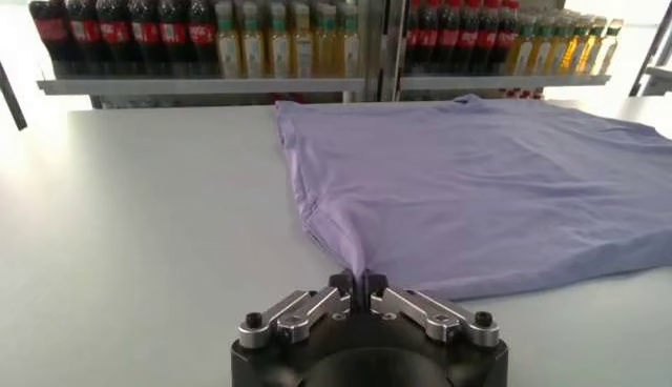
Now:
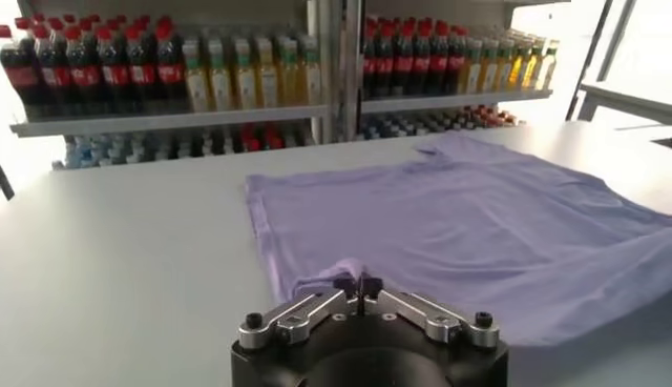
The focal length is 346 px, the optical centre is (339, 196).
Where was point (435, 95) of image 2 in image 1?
[480, 74]
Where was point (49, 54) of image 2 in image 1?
[79, 6]
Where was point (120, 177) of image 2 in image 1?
[144, 121]
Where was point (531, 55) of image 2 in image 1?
[589, 35]
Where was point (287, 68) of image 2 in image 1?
[323, 36]
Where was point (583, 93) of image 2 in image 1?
[648, 77]
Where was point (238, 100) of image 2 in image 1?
[271, 67]
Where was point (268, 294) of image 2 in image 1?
[313, 241]
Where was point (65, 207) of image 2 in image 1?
[79, 141]
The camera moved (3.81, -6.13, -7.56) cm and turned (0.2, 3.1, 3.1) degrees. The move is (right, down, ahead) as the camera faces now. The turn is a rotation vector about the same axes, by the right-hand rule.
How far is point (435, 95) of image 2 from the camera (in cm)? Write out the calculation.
Same point in image 1: (480, 74)
Lens distortion: small
Corrected for the turn = (480, 74) rotated by (-0.2, -3.1, -3.1) degrees = (452, 71)
Shift in y = 71 - 95 = -24 px
Pixels from centre = 71 - 196 = -125 px
Depth = (focal length * move down - pixels from centre * move ahead) / shift = (346 * (-6.13) - (-125) * (-7.56)) / (-24) = (-2120.98 - 945) / (-24) = -3065.98 / (-24) = 127.7 cm
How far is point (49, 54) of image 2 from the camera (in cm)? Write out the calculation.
Same point in image 1: (79, 6)
Lens distortion: small
Corrected for the turn = (79, 6) rotated by (-0.2, -3.1, -3.1) degrees = (38, 15)
Shift in y = 15 - 54 = -39 px
Pixels from centre = 15 - 196 = -181 px
Depth = (focal length * move down - pixels from centre * move ahead) / shift = (346 * (-6.13) - (-181) * (-7.56)) / (-39) = (-2120.98 - 1368.36) / (-39) = -3489.34 / (-39) = 89.5 cm
